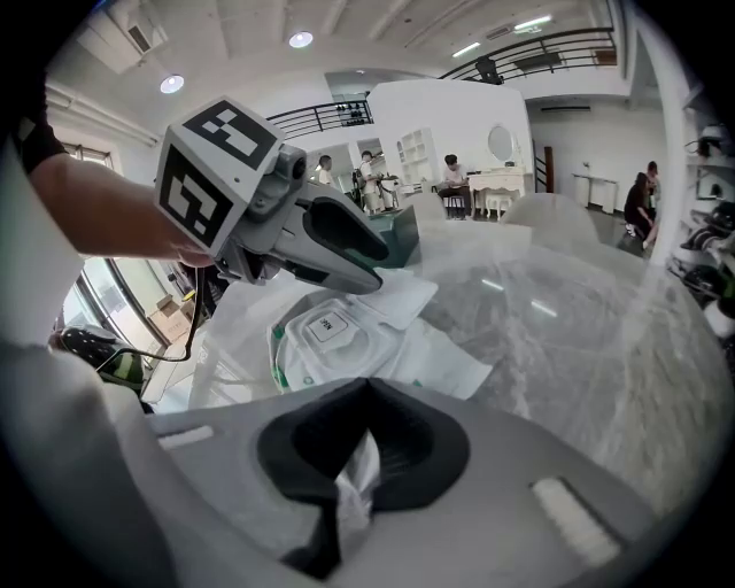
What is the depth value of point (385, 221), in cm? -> 33.5 cm
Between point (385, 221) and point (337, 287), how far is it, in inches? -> 9.3 in
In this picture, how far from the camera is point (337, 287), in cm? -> 15.8 cm
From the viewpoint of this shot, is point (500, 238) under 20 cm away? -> No
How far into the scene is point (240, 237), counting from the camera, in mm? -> 100 mm
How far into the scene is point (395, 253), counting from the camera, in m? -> 0.297 m
